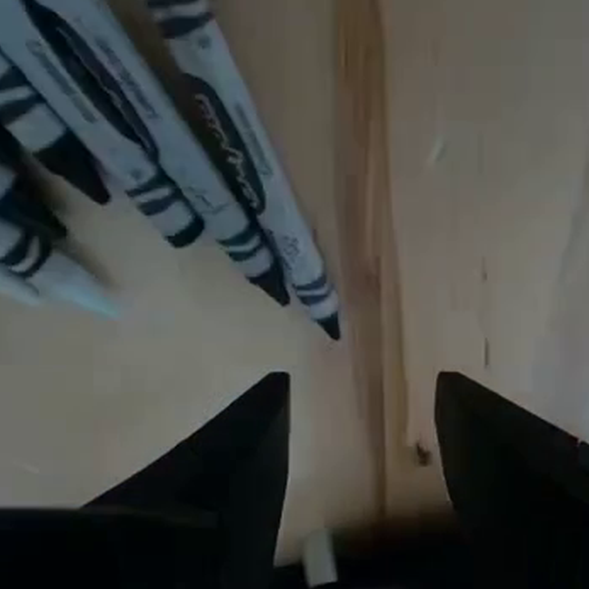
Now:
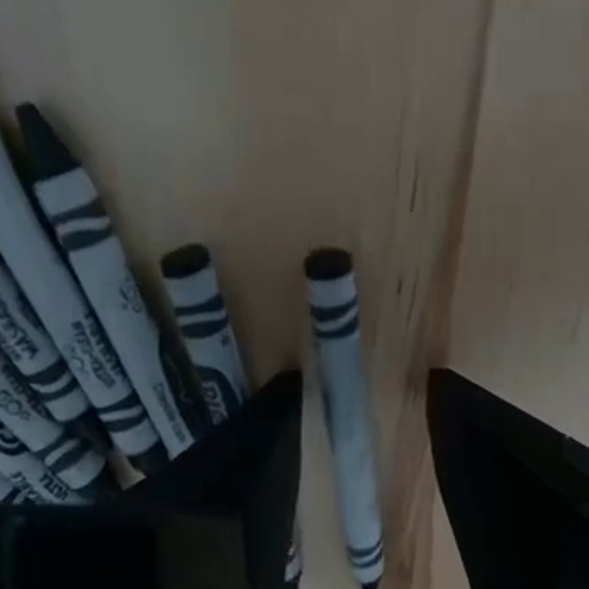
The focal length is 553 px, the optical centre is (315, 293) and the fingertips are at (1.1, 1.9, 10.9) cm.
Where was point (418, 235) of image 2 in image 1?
out of view
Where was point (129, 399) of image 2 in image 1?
[12, 76]
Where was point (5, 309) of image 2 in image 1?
out of view
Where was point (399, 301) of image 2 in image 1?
out of view
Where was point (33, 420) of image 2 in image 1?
out of view
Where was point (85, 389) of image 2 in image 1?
out of view
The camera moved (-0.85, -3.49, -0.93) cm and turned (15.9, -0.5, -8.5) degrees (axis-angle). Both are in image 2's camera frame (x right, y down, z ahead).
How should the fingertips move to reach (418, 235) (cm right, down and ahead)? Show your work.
In image 1: out of view, so can't triangulate
Estimated depth: about 9.7 cm
Right of the camera = (x - centre x) * depth / focal length = (418 - 315) * 9.7 / 553 = 1.8 cm
Down from the camera = (y - centre y) * depth / focal length = (235 - 293) * 9.7 / 553 = -1.0 cm
Offset = (right, down, depth) - fingertips = (1.8, -1.0, 9.7) - (1.1, 1.9, 10.9) = (0.7, -2.9, -1.2) cm
Between the fingers? no
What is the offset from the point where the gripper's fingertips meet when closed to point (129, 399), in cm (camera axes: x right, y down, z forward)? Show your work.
In image 1: (12, 76)
Lens distortion: small
Without the rotation = (12, 76) rotated by (-15.9, 0.5, 8.5) degrees = (62, 202)
Parallax in y = 202 - 399 = -197 px
Pixels from centre = 202 - 293 = -91 px
Depth = (focal length * move down - pixels from centre * move ahead) / parallax = (553 * (-3.49) - (-91) * (-0.93)) / (-197) = (-1929.97 - 84.63) / (-197) = -2014.6 / (-197) = 10.2 cm
Right of the camera = (x - centre x) * depth / focal length = (129 - 315) * 10.2 / 553 = -3.4 cm
Down from the camera = (y - centre y) * depth / focal length = (399 - 293) * 10.2 / 553 = 2.0 cm
Offset = (right, down, depth) - fingertips = (-3.4, 2.0, 10.2) - (1.1, 1.9, 10.9) = (-4.5, 0.1, -0.7) cm
Between the fingers? maybe
